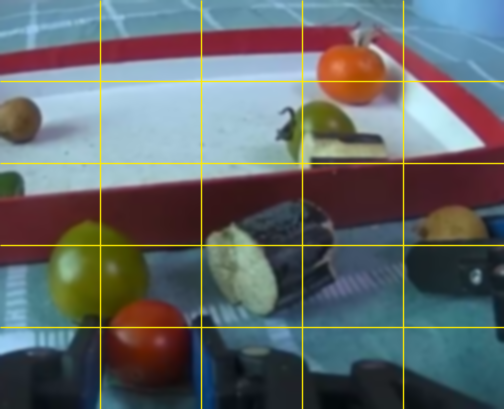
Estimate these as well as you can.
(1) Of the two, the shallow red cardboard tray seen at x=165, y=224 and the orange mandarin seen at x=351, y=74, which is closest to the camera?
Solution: shallow red cardboard tray
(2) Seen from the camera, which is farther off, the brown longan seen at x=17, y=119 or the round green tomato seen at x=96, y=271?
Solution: brown longan
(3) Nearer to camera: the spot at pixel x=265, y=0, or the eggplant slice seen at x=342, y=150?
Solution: eggplant slice seen at x=342, y=150
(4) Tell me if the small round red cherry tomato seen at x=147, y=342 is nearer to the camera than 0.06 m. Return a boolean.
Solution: False
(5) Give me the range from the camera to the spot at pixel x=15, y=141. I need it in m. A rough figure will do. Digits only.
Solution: 0.28
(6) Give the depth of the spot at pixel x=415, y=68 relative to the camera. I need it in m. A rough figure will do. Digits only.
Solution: 0.34
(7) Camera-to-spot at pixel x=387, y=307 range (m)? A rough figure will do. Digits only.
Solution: 0.19
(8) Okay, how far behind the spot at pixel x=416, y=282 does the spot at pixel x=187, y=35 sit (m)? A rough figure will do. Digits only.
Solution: 0.16
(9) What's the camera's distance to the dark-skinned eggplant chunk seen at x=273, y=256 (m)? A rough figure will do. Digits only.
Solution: 0.17
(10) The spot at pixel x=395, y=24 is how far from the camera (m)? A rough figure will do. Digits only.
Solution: 0.54
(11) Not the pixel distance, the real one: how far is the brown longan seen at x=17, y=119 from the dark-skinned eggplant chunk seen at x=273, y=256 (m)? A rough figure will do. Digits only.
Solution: 0.18
